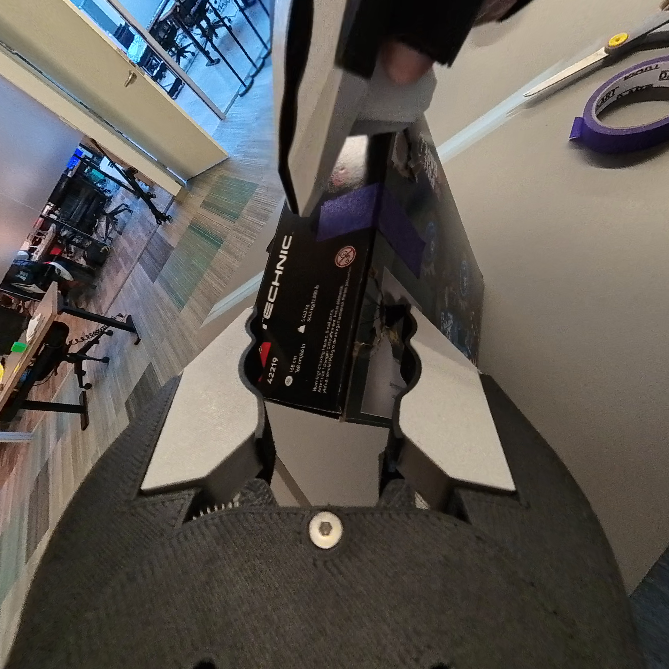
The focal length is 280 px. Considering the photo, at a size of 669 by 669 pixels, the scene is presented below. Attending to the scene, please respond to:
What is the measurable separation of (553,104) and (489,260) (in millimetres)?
234

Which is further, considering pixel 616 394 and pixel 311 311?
pixel 616 394

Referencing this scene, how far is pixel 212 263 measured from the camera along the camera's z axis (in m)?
2.415

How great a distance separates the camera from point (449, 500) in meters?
0.062

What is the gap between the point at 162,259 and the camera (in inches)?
121.70

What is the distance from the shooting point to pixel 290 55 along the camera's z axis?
0.116 meters

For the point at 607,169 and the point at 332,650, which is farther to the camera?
the point at 607,169

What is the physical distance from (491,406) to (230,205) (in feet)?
9.690

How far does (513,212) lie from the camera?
358mm

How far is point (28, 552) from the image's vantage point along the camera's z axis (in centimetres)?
265.1

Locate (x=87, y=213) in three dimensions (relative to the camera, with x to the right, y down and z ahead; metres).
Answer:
(-3.760, -1.836, 4.269)

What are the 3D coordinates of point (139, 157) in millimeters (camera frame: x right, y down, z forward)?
(-2025, -1841, 2916)

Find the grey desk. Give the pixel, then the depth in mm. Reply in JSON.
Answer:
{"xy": [561, 289], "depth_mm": 304}

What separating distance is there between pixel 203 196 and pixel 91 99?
119.4cm

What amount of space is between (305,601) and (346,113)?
0.139m

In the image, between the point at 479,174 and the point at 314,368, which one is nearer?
the point at 314,368

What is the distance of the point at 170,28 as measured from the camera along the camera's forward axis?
12.362 ft

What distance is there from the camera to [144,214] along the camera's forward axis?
4.088 meters
